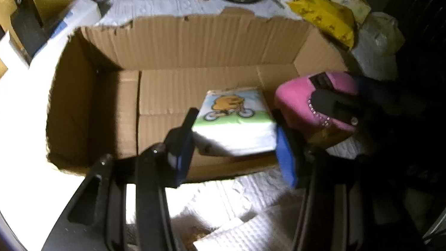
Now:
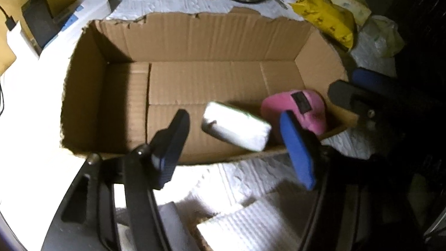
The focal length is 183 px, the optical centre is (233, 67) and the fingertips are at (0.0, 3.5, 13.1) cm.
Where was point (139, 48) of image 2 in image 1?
[127, 55]
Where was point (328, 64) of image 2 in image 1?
[329, 65]
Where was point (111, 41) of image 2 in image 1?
[98, 49]
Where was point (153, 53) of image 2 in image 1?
[143, 60]
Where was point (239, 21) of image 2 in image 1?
[231, 23]
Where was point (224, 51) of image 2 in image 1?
[217, 55]
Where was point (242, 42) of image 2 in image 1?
[236, 45]
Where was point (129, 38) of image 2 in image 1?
[117, 44]
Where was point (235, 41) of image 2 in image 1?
[228, 44]
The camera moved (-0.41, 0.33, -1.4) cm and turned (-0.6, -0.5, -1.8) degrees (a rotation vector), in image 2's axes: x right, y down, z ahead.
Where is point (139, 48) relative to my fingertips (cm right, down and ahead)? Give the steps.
Match in image 1: (127, 55)
Lens distortion: too large to triangulate
Depth ~ 17.8 cm
Right of the camera ~ -10.2 cm
Down from the camera ~ -2.1 cm
Offset = (right, down, depth) - fingertips = (-10.2, -2.1, 17.8) - (0.0, 3.5, 13.1) = (-10.2, -5.6, 4.7) cm
Is that point where the fingertips would close? no
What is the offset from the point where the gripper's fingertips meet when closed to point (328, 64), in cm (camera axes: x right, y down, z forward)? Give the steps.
Match in image 1: (329, 65)
Lens distortion: too large to triangulate
Depth ~ 18.8 cm
Right of the camera ~ 10.9 cm
Down from the camera ~ -0.3 cm
Offset = (right, down, depth) - fingertips = (10.9, -0.3, 18.8) - (0.0, 3.5, 13.1) = (10.9, -3.8, 5.7) cm
Is that point where the fingertips would close? no
